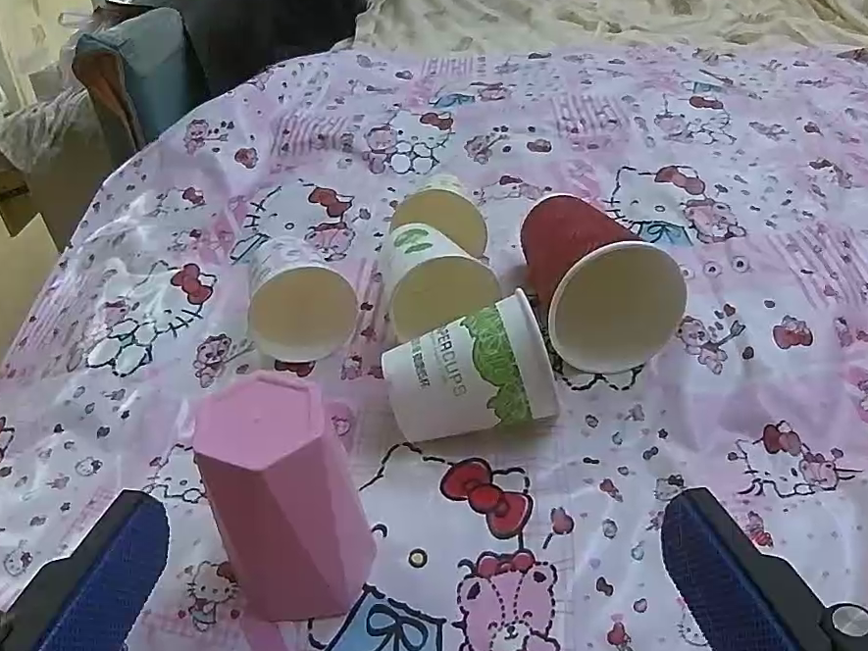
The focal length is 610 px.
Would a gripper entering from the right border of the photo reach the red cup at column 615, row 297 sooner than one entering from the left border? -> yes
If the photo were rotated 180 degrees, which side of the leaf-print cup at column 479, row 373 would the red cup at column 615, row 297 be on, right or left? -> left
